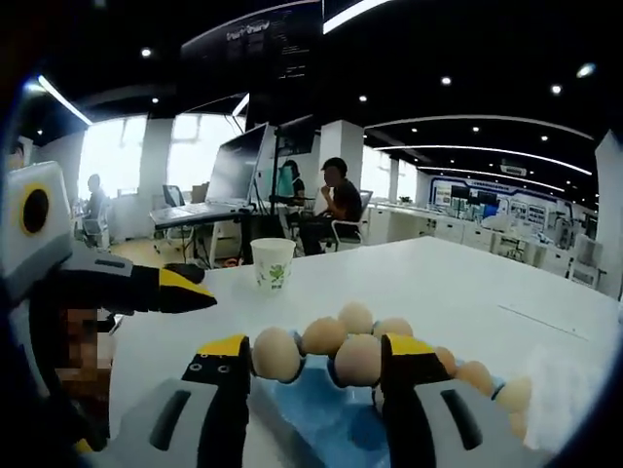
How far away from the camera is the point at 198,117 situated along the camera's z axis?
3.309m

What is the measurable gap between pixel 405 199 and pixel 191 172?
18.101 ft

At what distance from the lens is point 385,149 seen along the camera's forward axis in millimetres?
5457

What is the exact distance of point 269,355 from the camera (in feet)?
0.446

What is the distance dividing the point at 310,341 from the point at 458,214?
19.560ft

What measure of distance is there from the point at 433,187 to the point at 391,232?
12.905 feet

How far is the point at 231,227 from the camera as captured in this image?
352.1cm

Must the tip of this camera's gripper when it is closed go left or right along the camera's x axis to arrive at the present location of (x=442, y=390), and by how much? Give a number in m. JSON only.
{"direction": "right", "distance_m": 0.035}

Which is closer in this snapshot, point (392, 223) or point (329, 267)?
point (329, 267)

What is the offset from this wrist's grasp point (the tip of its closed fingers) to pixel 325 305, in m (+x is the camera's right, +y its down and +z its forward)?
(0.005, 0.043, 0.176)

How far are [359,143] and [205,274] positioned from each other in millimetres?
4674

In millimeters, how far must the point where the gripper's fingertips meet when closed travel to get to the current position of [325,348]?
40

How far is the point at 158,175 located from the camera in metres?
3.166

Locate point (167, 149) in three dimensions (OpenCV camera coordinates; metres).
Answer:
(-3.084, -1.927, 3.160)

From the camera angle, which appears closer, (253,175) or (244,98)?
(253,175)

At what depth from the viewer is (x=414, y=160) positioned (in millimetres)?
5455

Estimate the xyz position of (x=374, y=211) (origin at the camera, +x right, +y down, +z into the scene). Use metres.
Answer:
(0.932, -0.482, 3.125)

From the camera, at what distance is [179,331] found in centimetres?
19.8

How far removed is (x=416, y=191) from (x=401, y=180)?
0.585 meters

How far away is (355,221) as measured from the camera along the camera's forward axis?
1.976 metres

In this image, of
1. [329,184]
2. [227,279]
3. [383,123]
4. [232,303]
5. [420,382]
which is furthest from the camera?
[383,123]

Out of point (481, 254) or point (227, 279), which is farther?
point (481, 254)

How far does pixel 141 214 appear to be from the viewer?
309.0 cm

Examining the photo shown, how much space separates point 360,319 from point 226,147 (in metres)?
0.716

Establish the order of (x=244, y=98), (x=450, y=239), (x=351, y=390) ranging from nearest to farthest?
(x=351, y=390)
(x=450, y=239)
(x=244, y=98)

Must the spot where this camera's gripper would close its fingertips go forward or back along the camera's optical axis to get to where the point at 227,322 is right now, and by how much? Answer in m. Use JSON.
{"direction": "forward", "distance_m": 0.107}

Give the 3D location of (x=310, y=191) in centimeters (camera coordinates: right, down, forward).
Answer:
(-12.9, -126.3, 508.3)
